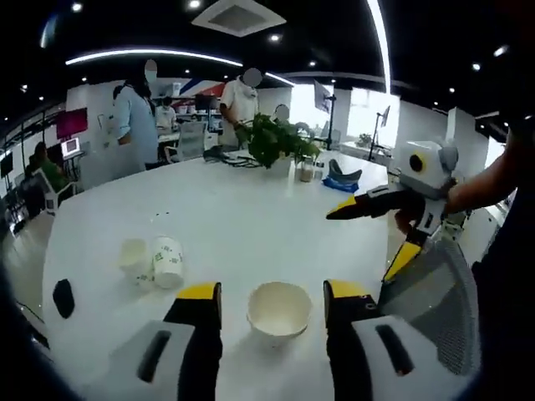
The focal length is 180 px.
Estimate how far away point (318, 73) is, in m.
4.216
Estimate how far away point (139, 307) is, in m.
0.205
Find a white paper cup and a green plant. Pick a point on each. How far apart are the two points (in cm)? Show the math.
White paper cup: pixel (292, 309), depth ≈ 18.8 cm
Green plant: pixel (272, 139), depth ≈ 73.5 cm
Gap across the image ≈ 39.7 cm
Depth gap = 73.5 - 18.8 = 54.7 cm
Total distance = sqrt(gap across the image^2 + depth gap^2) = sqrt(39.7^2 + 54.7^2) = 67.6 cm
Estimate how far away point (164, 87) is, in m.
3.642
